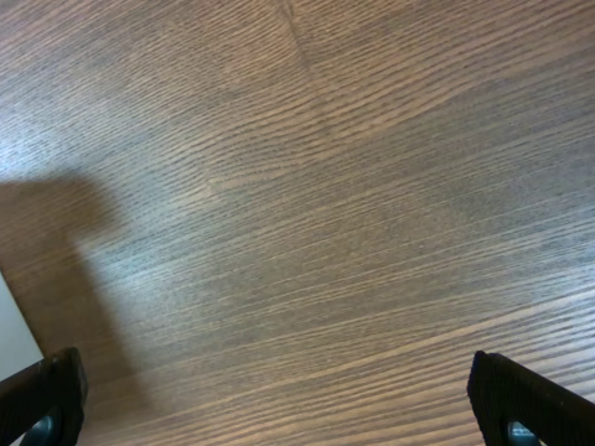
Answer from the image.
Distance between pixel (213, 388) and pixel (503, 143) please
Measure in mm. 225
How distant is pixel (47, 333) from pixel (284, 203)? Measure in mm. 190
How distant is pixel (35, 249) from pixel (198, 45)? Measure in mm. 170
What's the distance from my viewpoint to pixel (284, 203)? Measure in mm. 229
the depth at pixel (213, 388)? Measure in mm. 261
